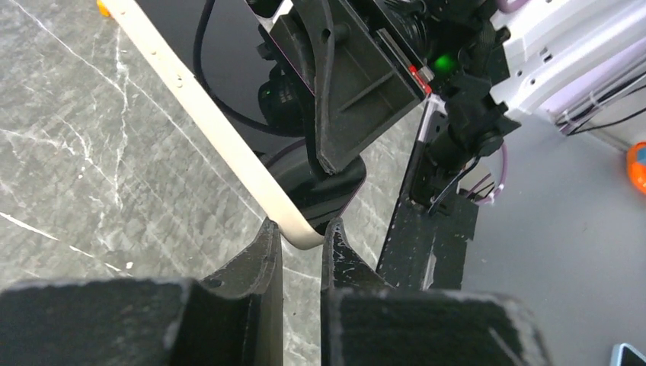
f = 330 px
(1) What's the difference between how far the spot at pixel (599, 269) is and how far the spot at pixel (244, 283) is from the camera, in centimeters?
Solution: 45 centimeters
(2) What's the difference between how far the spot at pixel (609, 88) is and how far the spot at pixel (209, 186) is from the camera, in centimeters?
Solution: 19 centimeters
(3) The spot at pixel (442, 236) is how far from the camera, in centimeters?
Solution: 46 centimeters
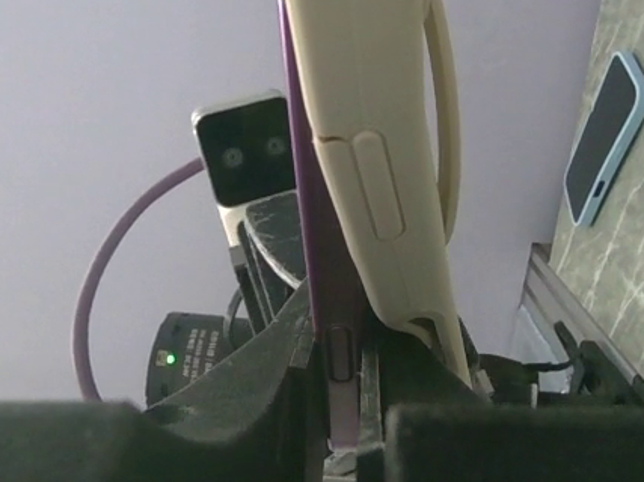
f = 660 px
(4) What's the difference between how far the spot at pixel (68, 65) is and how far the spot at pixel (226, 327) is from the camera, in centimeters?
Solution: 36 centimeters
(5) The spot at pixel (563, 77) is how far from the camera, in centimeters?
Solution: 66 centimeters
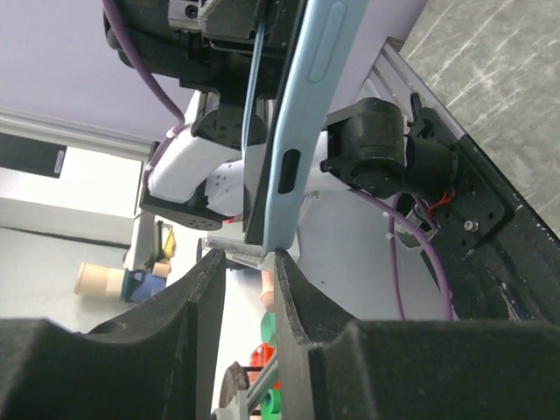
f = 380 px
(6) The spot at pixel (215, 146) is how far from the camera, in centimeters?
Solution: 35 centimeters
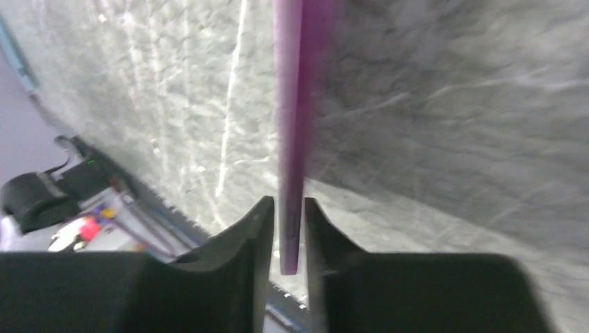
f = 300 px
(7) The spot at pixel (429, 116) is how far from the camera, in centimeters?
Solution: 11 centimeters
